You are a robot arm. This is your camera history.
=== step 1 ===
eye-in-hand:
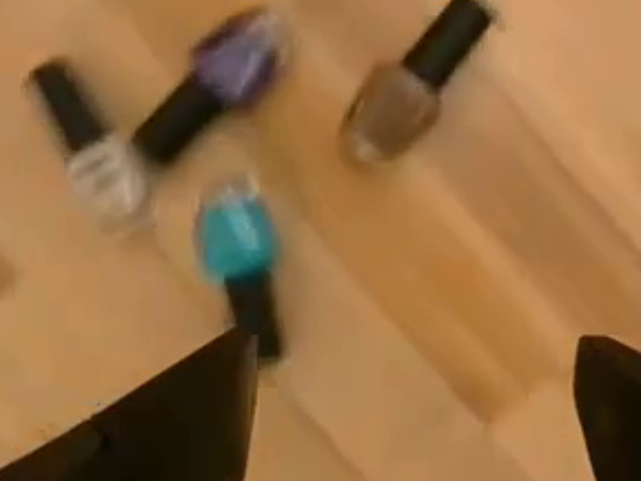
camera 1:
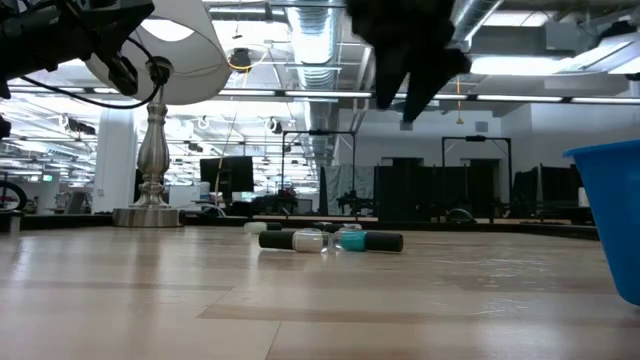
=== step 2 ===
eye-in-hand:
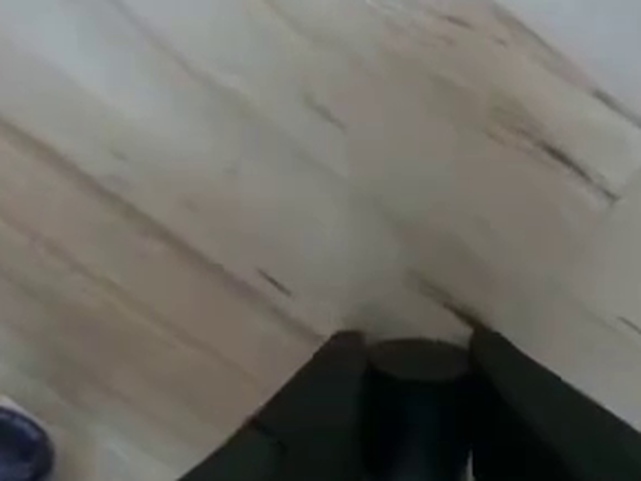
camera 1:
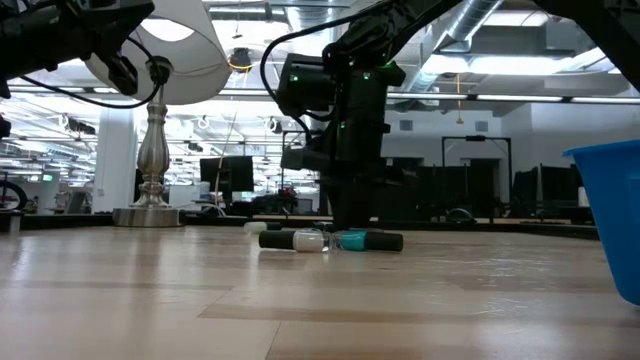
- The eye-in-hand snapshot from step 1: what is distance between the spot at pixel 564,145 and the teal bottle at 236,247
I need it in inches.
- 4.6 inches
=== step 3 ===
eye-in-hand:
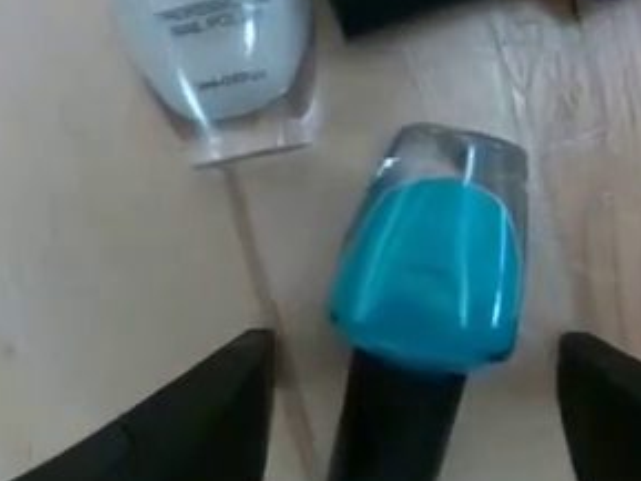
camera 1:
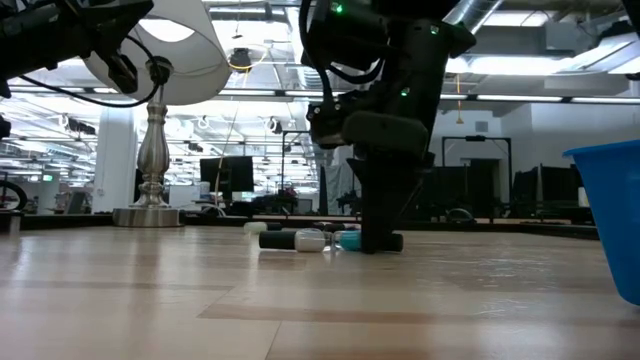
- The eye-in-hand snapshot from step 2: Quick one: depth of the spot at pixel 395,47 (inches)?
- 3.3 inches
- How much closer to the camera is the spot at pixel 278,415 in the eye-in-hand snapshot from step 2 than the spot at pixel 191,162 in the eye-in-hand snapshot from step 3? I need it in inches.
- 0.8 inches
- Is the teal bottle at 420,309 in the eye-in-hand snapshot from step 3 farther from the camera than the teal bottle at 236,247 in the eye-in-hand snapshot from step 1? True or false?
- false
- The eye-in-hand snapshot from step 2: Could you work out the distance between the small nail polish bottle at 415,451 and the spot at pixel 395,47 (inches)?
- 1.9 inches
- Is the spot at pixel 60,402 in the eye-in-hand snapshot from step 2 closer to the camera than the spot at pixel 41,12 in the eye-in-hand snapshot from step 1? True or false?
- true
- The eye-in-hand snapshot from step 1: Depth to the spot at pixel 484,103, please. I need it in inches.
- 9.6 inches
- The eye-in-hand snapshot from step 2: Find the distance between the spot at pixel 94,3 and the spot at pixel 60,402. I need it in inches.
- 2.2 inches
